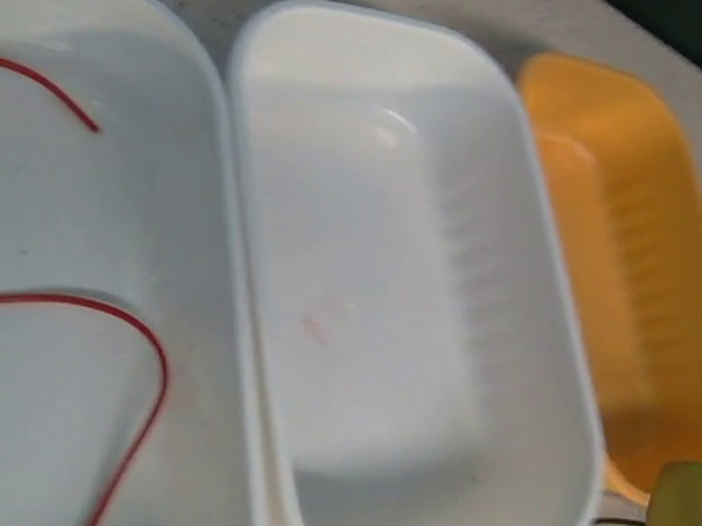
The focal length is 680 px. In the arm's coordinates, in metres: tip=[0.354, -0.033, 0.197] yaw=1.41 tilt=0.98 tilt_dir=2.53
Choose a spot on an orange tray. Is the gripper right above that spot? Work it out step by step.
Orange tray: at (678, 398)
Going straight down, the gripper lands at: (40, 502)
Error right in the picture ≈ 0.368 m
Error up in the picture ≈ 0.066 m
Picture right, in the arm's axes = (cos(yaw), sin(yaw)) = (cos(1.41), sin(1.41)) = (0.160, 0.987)
Picture up, in the arm's axes = (-sin(yaw), cos(yaw)) = (-0.987, 0.160)
Move = error right × picture right + error up × picture up = 0.368 × (0.160, 0.987) + 0.066 × (-0.987, 0.160) = (-0.006, 0.374) m
New position = tip + move = (0.354, -0.033) + (-0.006, 0.374) = (0.348, 0.341) m
Distance to move = √((-0.006)² + 0.374²) = 0.374 m
Lined up (within 0.02 m)? 0.374 ≥ 0.02, so no
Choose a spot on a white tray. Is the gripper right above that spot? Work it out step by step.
White tray: at (436, 440)
Going straight down, the gripper lands at: (40, 502)
Error right in the picture ≈ 0.184 m
Error up in the picture ≈ 0.032 m
Picture right, in the arm's axes = (cos(yaw), sin(yaw)) = (cos(1.41), sin(1.41)) = (0.160, 0.987)
Picture up, in the arm's axes = (-sin(yaw), cos(yaw)) = (-0.987, 0.160)
Move = error right × picture right + error up × picture up = 0.184 × (0.160, 0.987) + 0.032 × (-0.987, 0.160) = (-0.002, 0.187) m
New position = tip + move = (0.354, -0.033) + (-0.002, 0.187) = (0.352, 0.154) m
Distance to move = √((-0.002)² + 0.187²) = 0.187 m
Lined up (within 0.02 m)? 0.187 ≥ 0.02, so no
